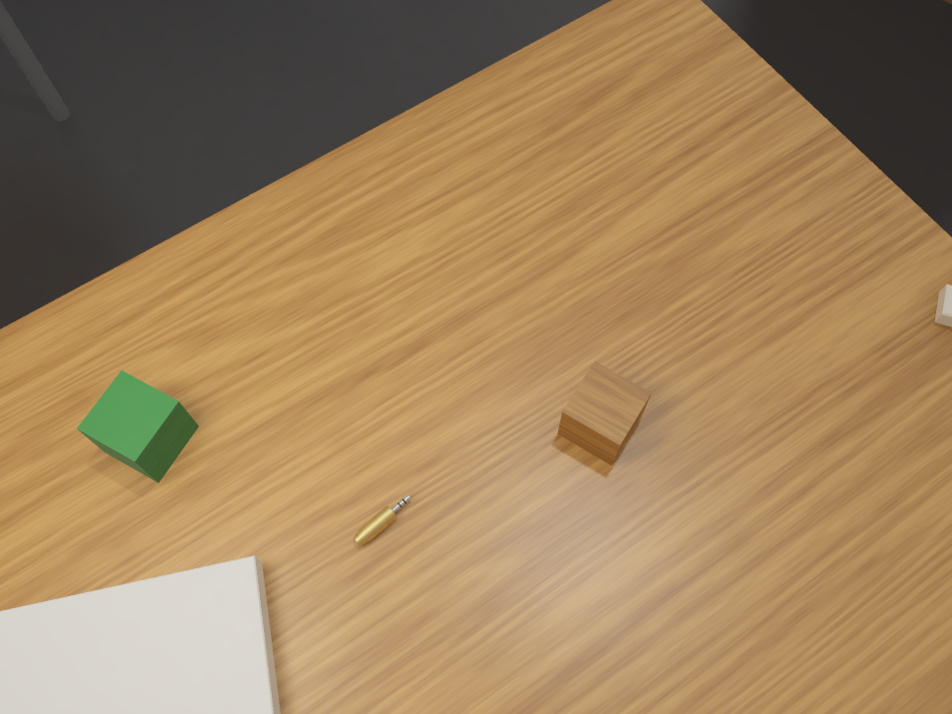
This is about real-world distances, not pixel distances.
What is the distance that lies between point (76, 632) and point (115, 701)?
45mm

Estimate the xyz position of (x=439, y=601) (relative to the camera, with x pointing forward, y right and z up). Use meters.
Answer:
(0.528, -0.021, -0.141)

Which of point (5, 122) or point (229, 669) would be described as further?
point (5, 122)

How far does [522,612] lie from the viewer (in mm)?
525

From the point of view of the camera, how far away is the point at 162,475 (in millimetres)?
558

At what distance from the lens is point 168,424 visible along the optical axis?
537 millimetres

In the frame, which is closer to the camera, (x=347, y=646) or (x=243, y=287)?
(x=347, y=646)

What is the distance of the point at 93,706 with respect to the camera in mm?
487

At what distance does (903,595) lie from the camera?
52.7 centimetres

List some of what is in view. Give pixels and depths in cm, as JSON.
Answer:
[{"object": "block", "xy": [603, 413], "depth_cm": 53.4}]

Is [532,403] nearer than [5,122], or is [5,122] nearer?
[532,403]

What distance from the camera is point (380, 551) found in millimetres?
540

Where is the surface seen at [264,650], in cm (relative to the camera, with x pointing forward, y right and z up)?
(49.8, -11.5, -15.9)

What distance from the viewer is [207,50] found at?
1594 mm

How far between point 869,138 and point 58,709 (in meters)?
1.442

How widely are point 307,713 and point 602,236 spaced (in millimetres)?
354

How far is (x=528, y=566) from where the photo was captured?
536 millimetres
